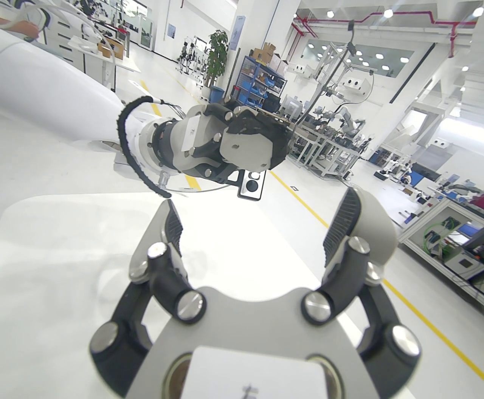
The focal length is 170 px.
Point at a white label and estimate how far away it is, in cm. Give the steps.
Pixel: (192, 125)
Endpoints: (186, 151), (194, 116)
Size in pixels = sqrt((194 - 186)**2 + (151 - 116)**2) = 36 px
Physical size ~ 3.9 cm
Depth = focal length * physical size / size in pixels = 170 * 3.9 / 36 = 18.4 cm
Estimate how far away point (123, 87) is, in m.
3.034
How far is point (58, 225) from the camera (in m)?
0.329
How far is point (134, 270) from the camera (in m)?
0.068
